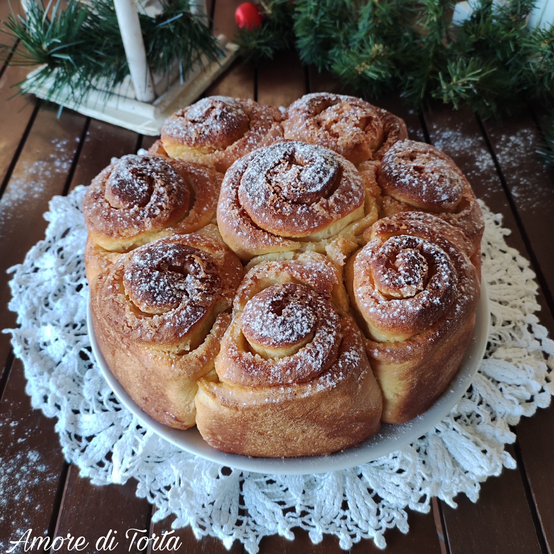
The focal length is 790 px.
[request] Distance, the browned bun top seen at [169, 290] to the rose-shaped bread roll seen at [413, 308]? Reply in plain English.
[reply] Measured in 3D, the distance from the browned bun top seen at [169, 290] to the rose-shaped bread roll seen at [413, 308] is 14.3 cm.
[request] Depth to the rose-shaped bread roll seen at [413, 308], please. Reply in plain English.
[reply] The z-distance from the camera to the rose-shaped bread roll seen at [413, 308] is 45.7 cm.
[request] depth check: the spot at [549, 322] beyond the bread dough spiral center seen at [404, 286]? True or false?
[reply] True.
[request] Which is farther out, the browned bun top seen at [169, 290] or the spot at [504, 252]? Reply in plain English.
[reply] When the browned bun top seen at [169, 290] and the spot at [504, 252] are compared by camera distance, the farther is the spot at [504, 252].
[request] 20 cm: is the spot at [233, 421] farther than that from the camera? True or false?
[reply] True.
[request] What distance separates the spot at [430, 416] from the camera? Reply in plain English.
[reply] Looking through the camera, the spot at [430, 416] is about 49.9 cm away.
[request] What is the direct line distance between the bread dough spiral center seen at [404, 286] and the spot at [504, 252]? Reply in plain English.
[reply] The straight-line distance between the bread dough spiral center seen at [404, 286] and the spot at [504, 252] is 19.4 cm.
